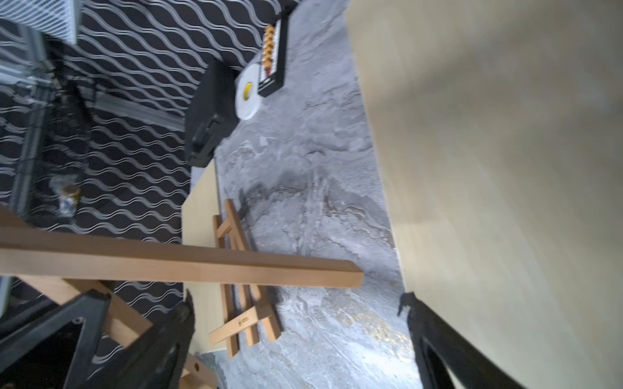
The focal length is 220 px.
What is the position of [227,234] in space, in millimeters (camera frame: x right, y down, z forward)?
(-172, 96, 505)

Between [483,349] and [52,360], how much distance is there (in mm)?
323

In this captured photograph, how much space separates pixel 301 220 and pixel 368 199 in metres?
0.119

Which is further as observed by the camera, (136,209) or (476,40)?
(136,209)

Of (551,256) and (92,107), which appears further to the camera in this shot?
(92,107)

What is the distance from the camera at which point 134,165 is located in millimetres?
733

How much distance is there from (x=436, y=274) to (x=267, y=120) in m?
0.382

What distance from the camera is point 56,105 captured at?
1.987 ft

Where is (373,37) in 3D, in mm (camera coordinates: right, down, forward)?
(95, -189, 288)

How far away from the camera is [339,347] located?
271 millimetres

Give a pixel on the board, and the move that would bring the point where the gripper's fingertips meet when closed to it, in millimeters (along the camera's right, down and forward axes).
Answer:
(505, 168), offset (168, -67, 84)

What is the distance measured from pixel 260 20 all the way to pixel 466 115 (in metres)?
0.477

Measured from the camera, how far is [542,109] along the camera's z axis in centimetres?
16.8

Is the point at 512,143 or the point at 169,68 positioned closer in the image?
the point at 512,143

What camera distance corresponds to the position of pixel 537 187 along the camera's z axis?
0.542ft

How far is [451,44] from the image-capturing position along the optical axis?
0.220m

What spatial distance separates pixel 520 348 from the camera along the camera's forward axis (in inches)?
6.36

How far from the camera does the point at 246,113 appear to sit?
0.507m
